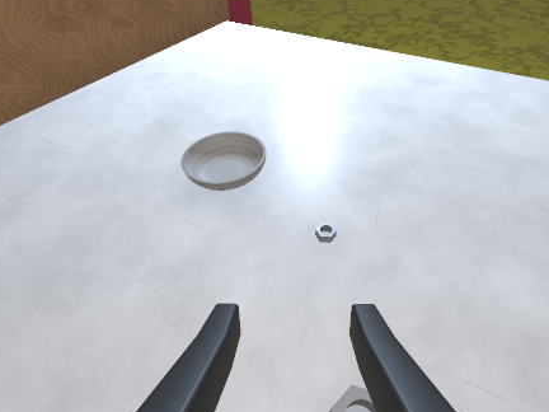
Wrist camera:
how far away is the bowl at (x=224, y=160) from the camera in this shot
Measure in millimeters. 351 mm or so.
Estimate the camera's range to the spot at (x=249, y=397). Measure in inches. Close to 6.9 in.
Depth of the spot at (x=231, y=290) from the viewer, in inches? Depth: 9.2 in.
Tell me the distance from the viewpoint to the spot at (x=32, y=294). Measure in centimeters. Maybe 24.8 cm.
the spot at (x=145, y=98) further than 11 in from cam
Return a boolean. True
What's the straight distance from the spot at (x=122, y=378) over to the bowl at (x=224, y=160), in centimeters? About 23.4 cm apart.
